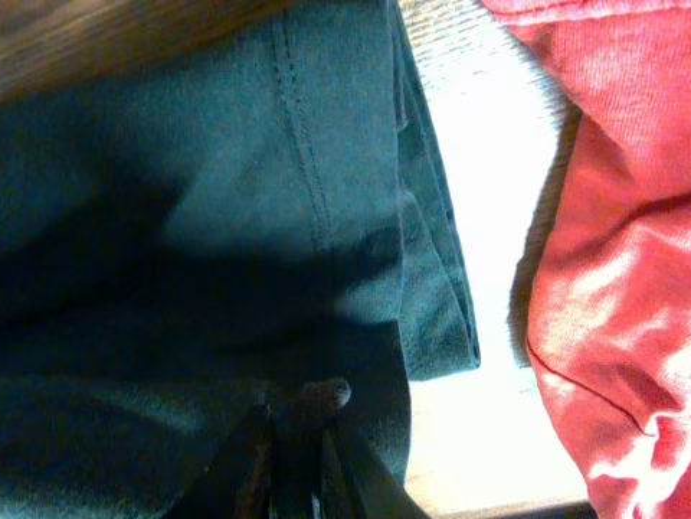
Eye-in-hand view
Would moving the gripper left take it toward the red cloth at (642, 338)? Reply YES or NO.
NO
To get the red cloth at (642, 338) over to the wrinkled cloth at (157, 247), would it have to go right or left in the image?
left
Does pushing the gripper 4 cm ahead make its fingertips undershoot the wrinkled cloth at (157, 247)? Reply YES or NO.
YES
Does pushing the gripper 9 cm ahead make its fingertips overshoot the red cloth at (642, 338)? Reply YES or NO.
YES
